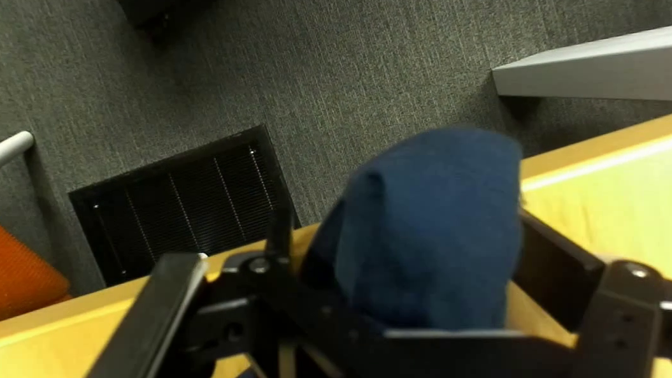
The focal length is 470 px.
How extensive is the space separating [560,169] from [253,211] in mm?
854

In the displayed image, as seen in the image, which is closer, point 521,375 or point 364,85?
point 521,375

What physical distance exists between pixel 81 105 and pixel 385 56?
626 mm

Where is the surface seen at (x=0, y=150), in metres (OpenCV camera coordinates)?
(-0.639, -0.074, 0.865)

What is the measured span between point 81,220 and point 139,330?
1.03 m

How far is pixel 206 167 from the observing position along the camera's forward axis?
0.96 m

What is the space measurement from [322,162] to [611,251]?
2.658 feet

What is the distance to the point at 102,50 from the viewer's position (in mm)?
917

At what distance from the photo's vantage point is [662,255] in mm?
159

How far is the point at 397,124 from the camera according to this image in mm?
936

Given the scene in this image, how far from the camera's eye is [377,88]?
36.21 inches

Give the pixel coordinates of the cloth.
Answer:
(439, 218)

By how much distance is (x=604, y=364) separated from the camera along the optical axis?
0.08 metres

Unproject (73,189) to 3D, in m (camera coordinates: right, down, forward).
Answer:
(-0.561, 0.000, 0.979)

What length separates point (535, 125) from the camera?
3.041 ft

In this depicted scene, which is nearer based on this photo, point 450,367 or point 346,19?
point 450,367

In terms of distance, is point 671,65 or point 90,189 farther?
point 90,189

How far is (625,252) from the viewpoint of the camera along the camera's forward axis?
15.9cm
